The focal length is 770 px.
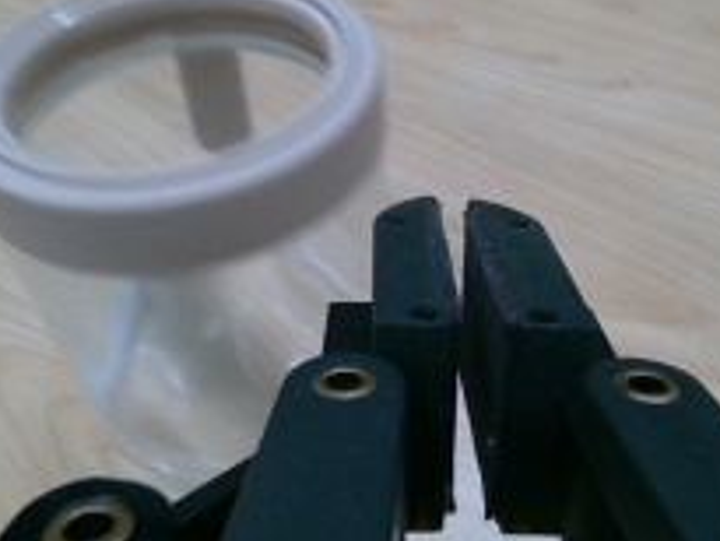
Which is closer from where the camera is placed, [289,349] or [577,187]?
[289,349]

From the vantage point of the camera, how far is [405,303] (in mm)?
83

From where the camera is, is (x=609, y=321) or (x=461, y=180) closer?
(x=609, y=321)

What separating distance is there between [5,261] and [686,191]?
219mm

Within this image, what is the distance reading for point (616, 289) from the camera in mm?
219

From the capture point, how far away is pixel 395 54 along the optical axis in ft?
1.027

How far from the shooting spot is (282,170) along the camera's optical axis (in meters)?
0.121

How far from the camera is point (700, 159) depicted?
25.7cm

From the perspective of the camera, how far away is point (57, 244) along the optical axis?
124mm

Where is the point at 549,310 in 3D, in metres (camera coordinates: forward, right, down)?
(0.077, 0.019, 0.004)

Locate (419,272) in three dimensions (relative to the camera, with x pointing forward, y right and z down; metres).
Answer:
(0.089, 0.007, 0.000)

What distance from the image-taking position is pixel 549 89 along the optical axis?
29.0 centimetres

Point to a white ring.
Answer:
[177, 152]

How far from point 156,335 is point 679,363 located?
14.3cm

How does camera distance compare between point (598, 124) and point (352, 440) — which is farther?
point (598, 124)

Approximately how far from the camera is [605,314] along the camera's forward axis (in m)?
0.213

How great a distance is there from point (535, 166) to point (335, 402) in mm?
206

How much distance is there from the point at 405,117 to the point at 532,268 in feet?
0.670
